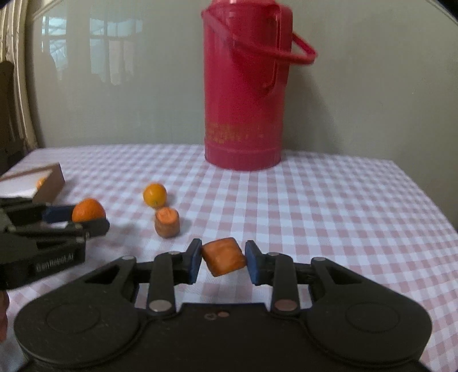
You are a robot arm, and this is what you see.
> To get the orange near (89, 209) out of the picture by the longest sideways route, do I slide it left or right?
right
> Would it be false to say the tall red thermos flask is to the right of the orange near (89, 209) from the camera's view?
no
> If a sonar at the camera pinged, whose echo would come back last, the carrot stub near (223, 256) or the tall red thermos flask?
the tall red thermos flask
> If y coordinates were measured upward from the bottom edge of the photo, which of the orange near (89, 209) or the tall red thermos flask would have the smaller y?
the orange
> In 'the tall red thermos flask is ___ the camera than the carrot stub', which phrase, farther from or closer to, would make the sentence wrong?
closer to
